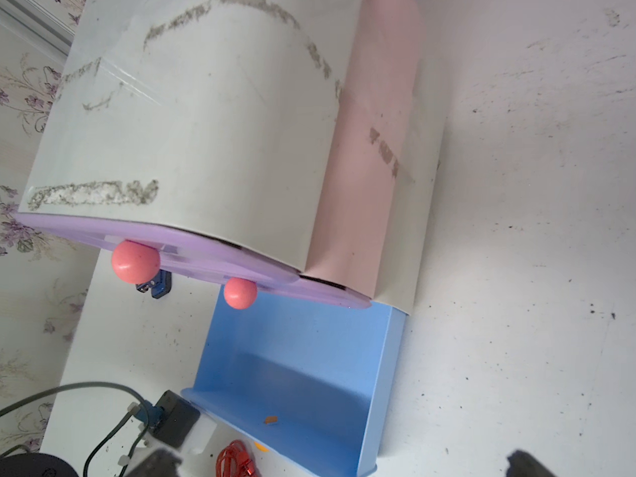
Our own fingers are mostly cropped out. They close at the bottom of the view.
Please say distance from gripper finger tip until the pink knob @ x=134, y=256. 5.7 inches
